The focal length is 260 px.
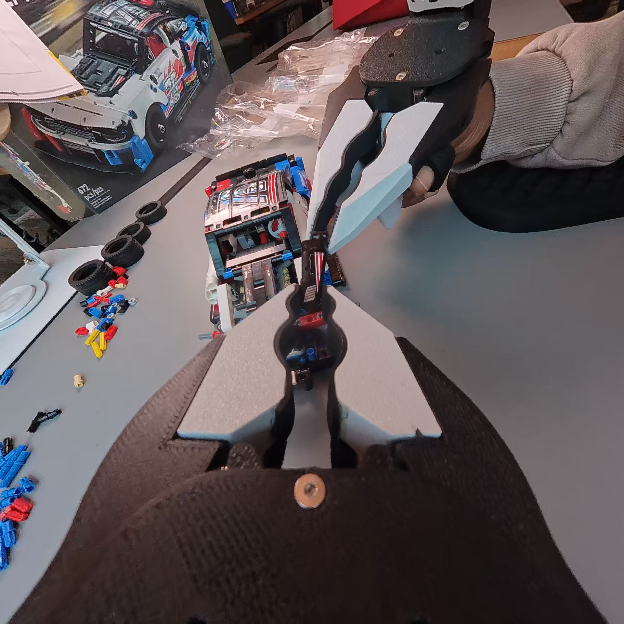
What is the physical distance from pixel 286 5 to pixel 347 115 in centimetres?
139.1

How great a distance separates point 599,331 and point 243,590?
0.227 m

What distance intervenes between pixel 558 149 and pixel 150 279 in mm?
416

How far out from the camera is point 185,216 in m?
0.383

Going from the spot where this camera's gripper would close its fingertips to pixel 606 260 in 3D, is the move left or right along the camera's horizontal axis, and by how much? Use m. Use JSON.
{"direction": "right", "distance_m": 0.213}

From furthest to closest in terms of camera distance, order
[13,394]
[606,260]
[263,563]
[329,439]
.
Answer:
[13,394], [606,260], [329,439], [263,563]

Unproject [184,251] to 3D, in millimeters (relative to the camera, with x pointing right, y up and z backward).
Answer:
(-160, 76, -329)

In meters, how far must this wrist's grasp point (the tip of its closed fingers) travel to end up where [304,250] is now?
0.022

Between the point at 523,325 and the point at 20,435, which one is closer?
the point at 523,325

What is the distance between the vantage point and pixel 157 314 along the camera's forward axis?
26.9cm

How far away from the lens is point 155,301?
283 mm

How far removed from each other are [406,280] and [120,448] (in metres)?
0.210

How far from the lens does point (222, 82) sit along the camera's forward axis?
0.527 m

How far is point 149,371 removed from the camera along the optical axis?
22.8 cm

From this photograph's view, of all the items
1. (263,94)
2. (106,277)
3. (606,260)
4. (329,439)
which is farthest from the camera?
(263,94)

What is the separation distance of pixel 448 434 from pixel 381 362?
0.088 feet

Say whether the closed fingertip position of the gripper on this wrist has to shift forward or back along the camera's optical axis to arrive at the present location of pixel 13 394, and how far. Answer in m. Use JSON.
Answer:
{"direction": "forward", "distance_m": 0.096}

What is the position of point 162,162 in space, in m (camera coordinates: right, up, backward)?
(-0.291, 0.289, -0.507)

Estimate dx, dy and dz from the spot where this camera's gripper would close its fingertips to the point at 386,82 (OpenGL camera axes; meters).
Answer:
(0.047, 0.129, -0.011)

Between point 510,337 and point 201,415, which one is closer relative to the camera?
point 201,415

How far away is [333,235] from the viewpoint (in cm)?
15.6

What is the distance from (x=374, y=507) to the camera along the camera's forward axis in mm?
48

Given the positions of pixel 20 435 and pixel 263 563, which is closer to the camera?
pixel 263 563

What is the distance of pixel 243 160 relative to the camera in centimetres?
45.8

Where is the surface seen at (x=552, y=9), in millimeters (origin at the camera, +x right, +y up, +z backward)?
(409, 514, -444)

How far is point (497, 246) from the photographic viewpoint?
219 mm

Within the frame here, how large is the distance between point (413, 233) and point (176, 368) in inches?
9.76
